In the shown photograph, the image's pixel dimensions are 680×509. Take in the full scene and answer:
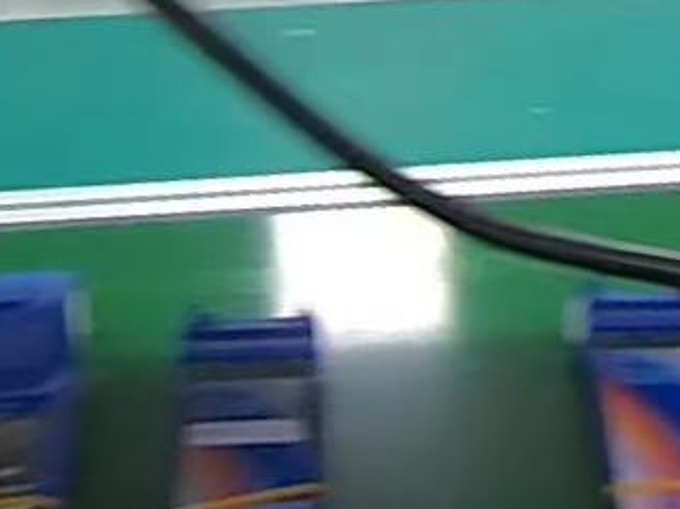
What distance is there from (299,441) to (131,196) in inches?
15.31

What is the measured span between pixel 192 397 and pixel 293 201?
34.9 centimetres

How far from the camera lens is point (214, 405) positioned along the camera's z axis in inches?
28.76

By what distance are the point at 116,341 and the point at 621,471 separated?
1.547 feet

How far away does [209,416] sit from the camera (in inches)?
28.67

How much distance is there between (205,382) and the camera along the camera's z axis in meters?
0.739

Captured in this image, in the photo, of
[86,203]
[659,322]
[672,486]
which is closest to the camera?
[672,486]

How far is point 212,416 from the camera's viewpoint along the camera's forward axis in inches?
28.69

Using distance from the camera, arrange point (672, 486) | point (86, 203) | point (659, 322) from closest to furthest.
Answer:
point (672, 486), point (659, 322), point (86, 203)

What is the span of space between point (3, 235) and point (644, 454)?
510 mm

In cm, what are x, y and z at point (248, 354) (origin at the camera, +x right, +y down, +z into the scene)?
(-5.2, 5.7, 76.7)

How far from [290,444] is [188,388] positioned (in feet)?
0.207

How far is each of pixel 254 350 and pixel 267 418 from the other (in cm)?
5.3

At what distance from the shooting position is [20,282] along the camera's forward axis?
82.0cm

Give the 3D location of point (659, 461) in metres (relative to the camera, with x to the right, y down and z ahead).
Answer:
(0.170, 0.110, 0.709)

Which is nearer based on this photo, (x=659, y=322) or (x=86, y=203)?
(x=659, y=322)

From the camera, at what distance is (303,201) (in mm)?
1059

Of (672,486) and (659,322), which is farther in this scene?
(659,322)

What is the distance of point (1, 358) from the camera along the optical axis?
80.7cm

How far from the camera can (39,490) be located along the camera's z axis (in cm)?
71.3

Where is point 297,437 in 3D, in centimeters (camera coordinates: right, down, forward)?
(-2.3, 9.9, 72.5)

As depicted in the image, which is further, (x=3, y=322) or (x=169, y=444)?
(x=3, y=322)

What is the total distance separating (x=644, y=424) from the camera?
2.357ft
